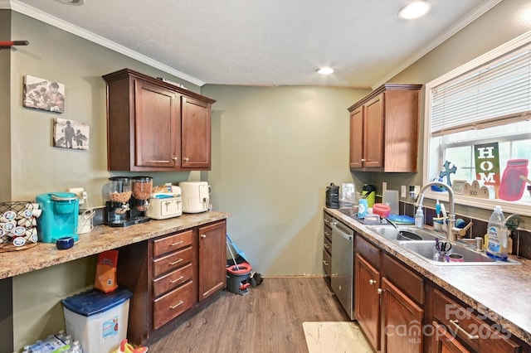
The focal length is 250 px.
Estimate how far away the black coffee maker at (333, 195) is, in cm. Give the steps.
Opposite edges: (332, 182), (332, 208)
True size: about 33.4 cm
Size in pixels = 208 - 182 = 26 px
Distance from the camera = focal length * true size / size in pixels = 250 * 33.4 / 26 = 321.2 cm
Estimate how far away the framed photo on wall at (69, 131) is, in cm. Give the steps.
Opposite edges: (52, 133), (89, 133)
True size: about 29.3 cm
Size in pixels = 89 - 52 = 37 px
Distance from the camera = focal length * true size / size in pixels = 250 * 29.3 / 37 = 198.0 cm
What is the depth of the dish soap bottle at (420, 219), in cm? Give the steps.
Opposite edges: (419, 206), (419, 228)
True size: about 17.8 cm
Size in pixels = 228 - 206 = 22 px
Distance from the camera = focal length * true size / size in pixels = 250 * 17.8 / 22 = 202.3 cm
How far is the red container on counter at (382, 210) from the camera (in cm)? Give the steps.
Opposite edges: (372, 210), (390, 210)
True size: about 18.3 cm
Size in pixels = 390 - 372 = 18 px
Distance from the camera = focal length * true size / size in pixels = 250 * 18.3 / 18 = 254.2 cm
